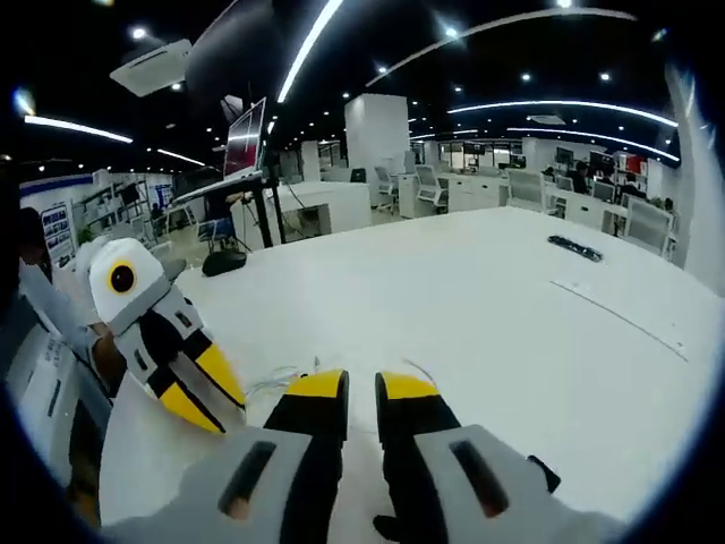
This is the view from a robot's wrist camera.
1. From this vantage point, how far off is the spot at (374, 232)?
Looks like 59.9 centimetres.
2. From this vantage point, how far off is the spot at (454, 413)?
Looks like 14.5 centimetres.
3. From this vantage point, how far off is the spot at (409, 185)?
Looks like 363.2 centimetres.
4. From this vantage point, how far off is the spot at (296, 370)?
Looks like 19.8 centimetres.
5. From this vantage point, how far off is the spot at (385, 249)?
Looks like 47.8 centimetres.
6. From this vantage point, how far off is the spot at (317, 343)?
Looks like 23.2 centimetres.
